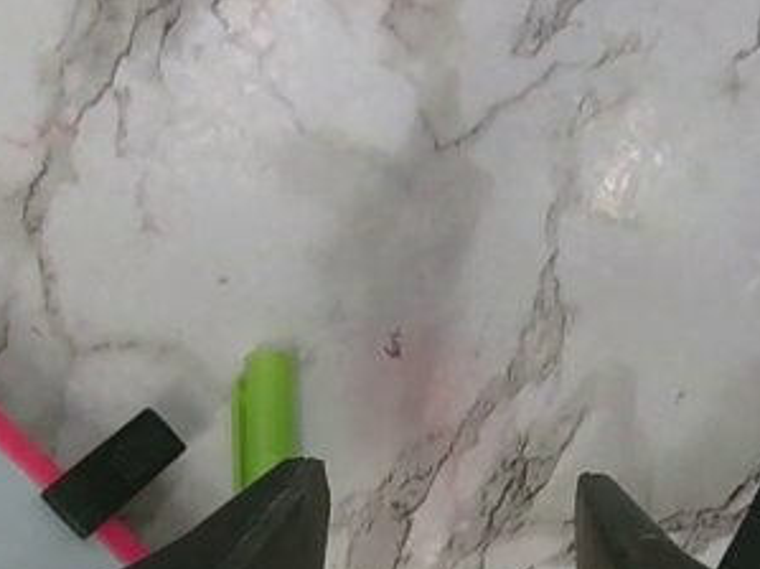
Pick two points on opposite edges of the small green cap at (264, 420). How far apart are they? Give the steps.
True size: about 1.5 cm
Opposite edges: (232, 420), (296, 420)
Size in the image = 296 - 232 = 64 px
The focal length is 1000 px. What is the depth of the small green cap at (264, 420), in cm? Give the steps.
Depth = focal length * true size / size in the image = 1000 * 1.5 / 64 = 23.4 cm
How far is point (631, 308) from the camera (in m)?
0.263
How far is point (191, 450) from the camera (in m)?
0.241
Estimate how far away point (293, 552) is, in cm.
12.2
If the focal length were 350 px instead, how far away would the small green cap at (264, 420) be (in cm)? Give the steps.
Depth = focal length * true size / size in the image = 350 * 1.5 / 64 = 8.2 cm
